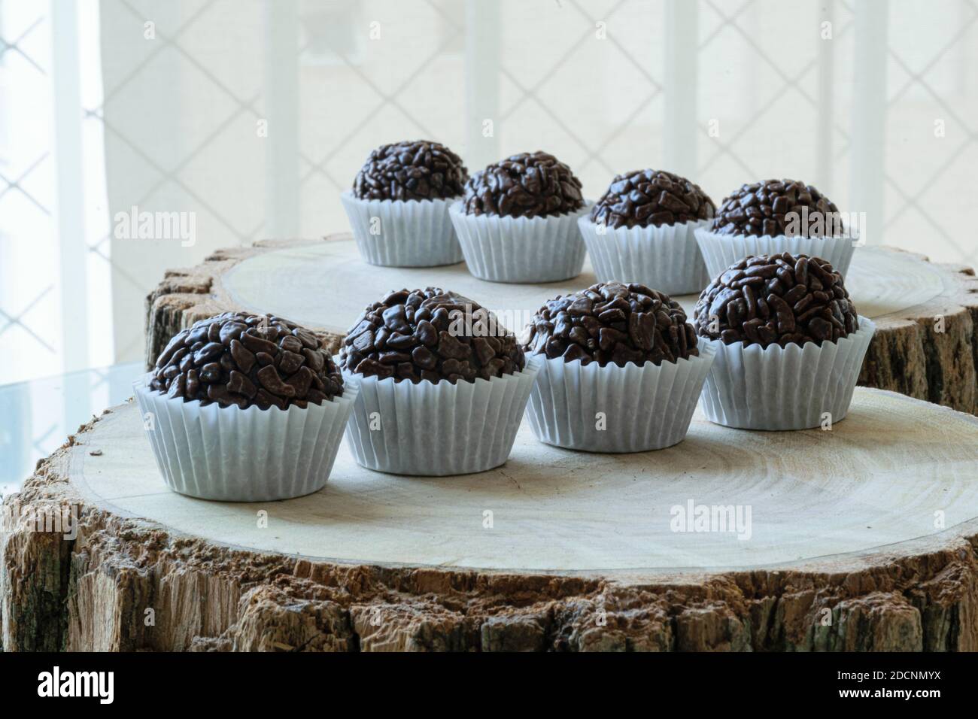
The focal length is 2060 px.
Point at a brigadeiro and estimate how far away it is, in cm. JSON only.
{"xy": [245, 410], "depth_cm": 38.1}
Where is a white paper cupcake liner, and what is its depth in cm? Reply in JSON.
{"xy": [243, 446], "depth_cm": 38.4}
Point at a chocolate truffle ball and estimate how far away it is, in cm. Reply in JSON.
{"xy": [247, 363], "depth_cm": 38.4}
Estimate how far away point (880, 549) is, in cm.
36.0
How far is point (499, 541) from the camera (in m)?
0.365
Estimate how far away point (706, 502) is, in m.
0.382
